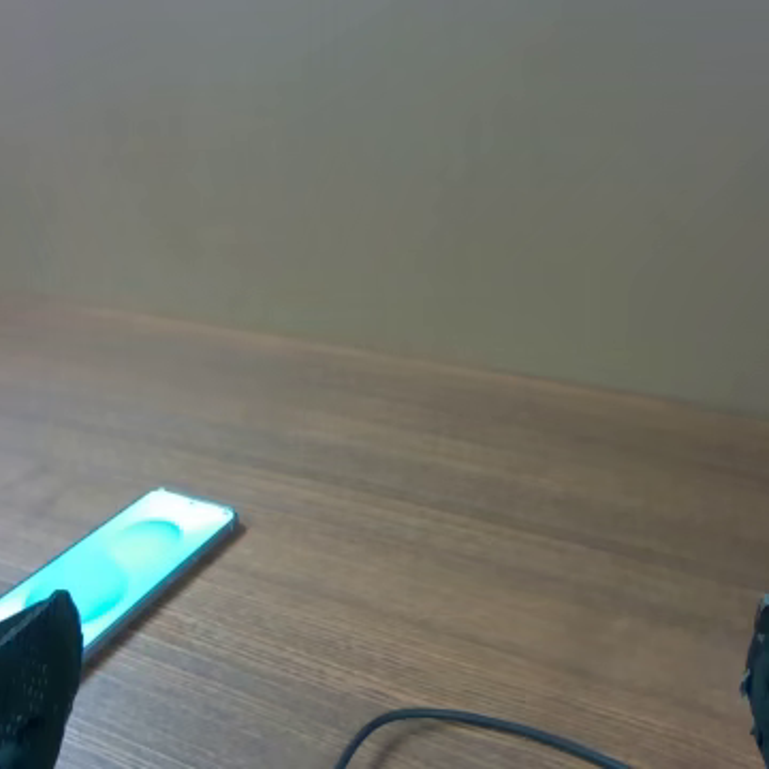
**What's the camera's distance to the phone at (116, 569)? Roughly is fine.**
369 mm

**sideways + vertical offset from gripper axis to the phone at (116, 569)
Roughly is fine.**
Left 162 mm, then down 173 mm

